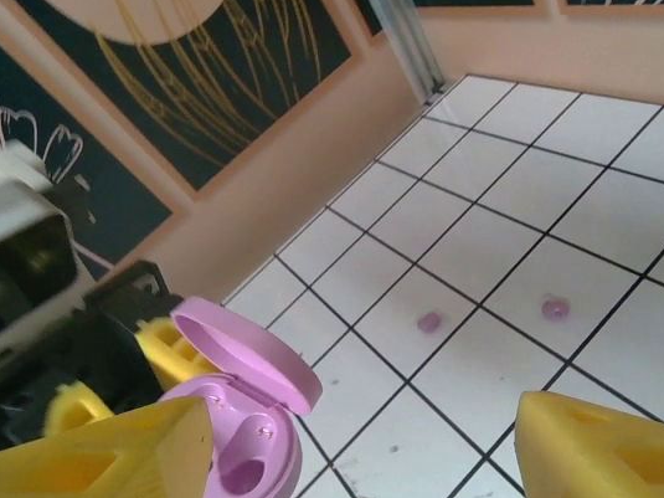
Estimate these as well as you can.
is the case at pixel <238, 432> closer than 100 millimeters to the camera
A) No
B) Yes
A

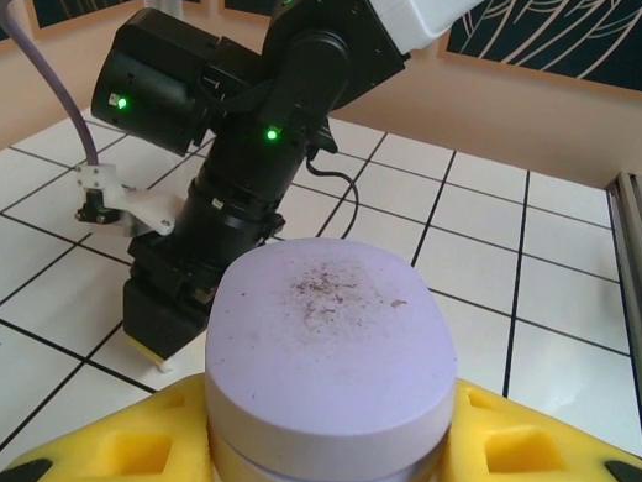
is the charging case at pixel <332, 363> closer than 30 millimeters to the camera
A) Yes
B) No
B

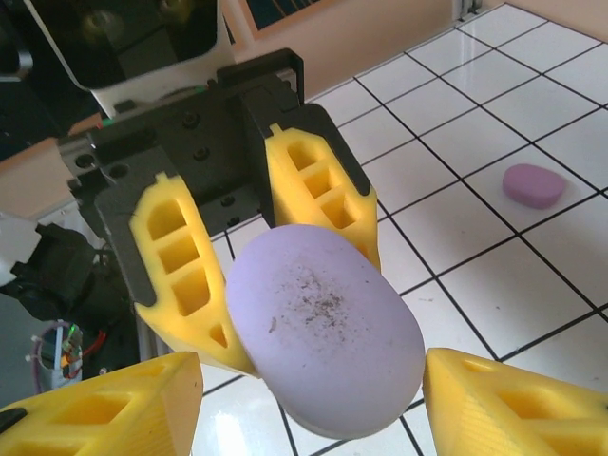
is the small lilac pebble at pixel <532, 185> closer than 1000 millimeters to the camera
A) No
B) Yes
B

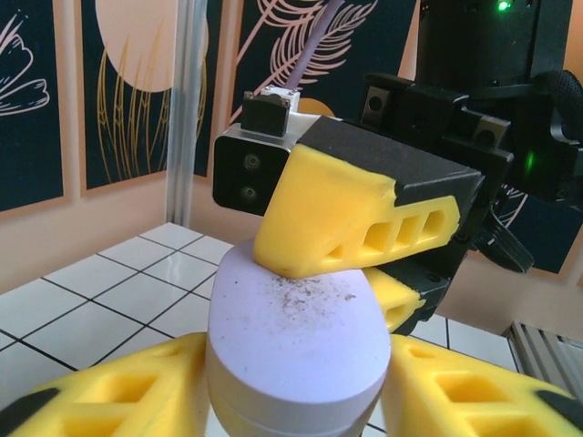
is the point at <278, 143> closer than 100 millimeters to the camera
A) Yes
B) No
B

